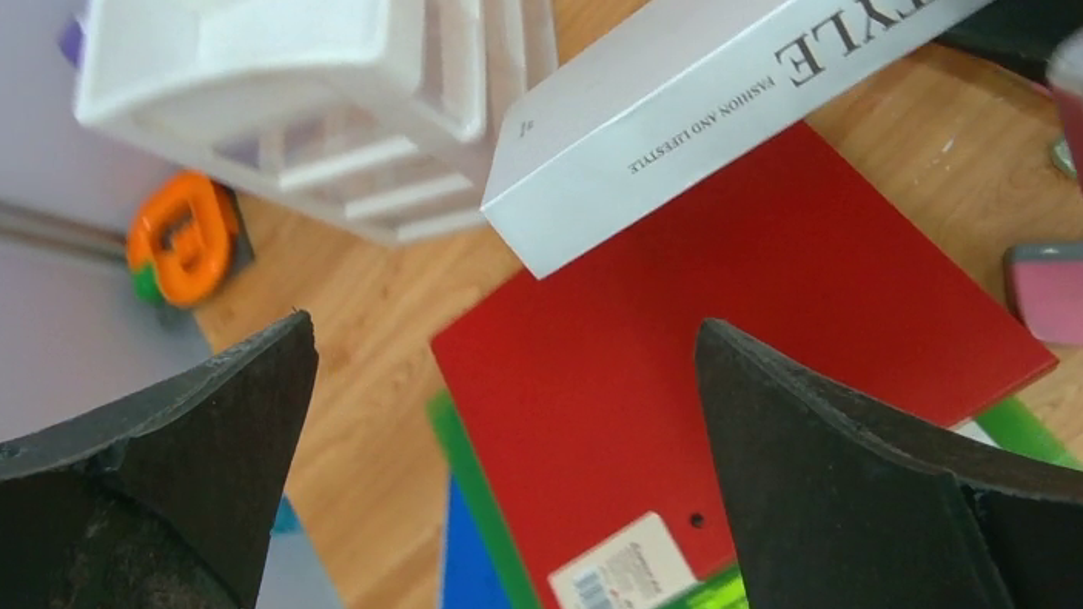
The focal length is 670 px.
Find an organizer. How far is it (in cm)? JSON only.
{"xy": [291, 65], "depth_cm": 28.5}
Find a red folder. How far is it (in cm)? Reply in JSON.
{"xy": [781, 250], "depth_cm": 40.5}
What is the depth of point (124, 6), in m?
0.362
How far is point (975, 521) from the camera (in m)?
0.061
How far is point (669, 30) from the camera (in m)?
0.275
